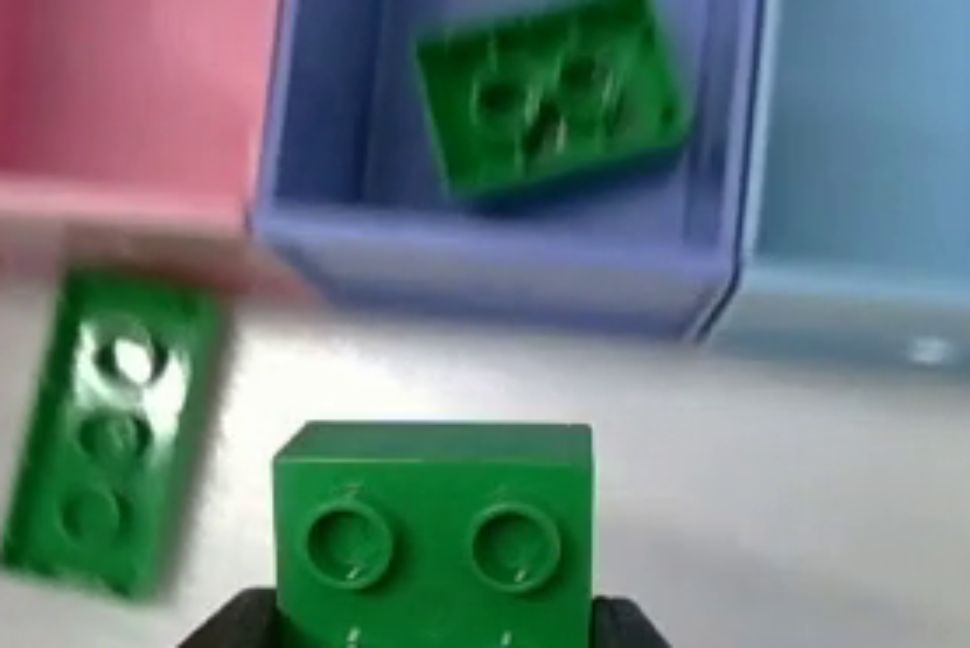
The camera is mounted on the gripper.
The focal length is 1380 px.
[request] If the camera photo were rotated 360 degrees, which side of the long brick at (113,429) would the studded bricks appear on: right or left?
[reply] Right.
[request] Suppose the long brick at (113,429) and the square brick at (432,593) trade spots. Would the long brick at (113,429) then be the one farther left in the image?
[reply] No.
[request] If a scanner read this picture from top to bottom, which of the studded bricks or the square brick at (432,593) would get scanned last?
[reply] The square brick.
